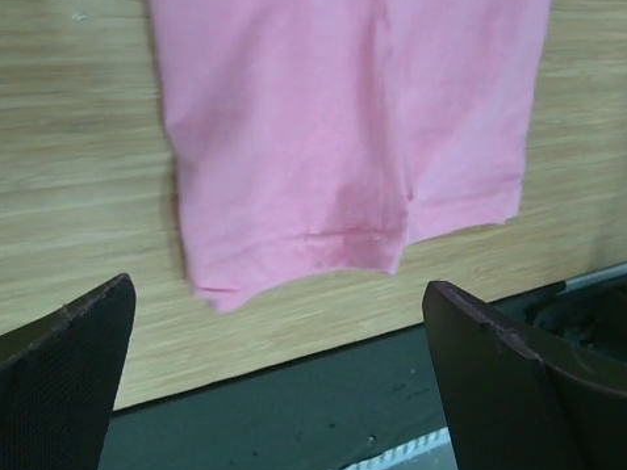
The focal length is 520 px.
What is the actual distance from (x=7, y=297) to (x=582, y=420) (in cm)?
22.7

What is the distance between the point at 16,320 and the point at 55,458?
15.6cm

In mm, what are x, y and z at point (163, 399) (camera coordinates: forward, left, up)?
(285, 83, -92)

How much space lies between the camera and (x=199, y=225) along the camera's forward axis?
24.3 centimetres

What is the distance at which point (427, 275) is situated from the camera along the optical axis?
0.346 meters

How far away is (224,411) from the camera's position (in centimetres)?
30.5

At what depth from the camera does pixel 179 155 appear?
0.232 meters

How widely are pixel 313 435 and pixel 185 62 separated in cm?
25.3

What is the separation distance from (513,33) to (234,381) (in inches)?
10.21

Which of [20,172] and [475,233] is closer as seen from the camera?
[20,172]

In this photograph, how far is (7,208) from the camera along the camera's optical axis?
0.207 meters

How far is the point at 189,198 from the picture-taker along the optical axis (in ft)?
0.785

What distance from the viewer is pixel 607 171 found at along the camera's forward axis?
1.303ft

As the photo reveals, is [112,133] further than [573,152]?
No

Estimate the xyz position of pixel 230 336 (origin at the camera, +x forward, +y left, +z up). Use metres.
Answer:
(0.288, 0.047, -0.057)

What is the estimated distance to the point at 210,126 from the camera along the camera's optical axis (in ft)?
0.767

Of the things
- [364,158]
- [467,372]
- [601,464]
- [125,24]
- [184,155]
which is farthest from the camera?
[364,158]

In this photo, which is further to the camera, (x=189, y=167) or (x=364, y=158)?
(x=364, y=158)

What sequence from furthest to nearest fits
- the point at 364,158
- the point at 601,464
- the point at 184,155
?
the point at 364,158
the point at 184,155
the point at 601,464

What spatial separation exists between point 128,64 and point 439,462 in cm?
39.5

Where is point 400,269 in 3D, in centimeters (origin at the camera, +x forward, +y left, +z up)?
(33.2, -5.5, -2.2)

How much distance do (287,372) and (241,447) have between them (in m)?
0.056

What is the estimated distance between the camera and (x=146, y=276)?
24.9cm
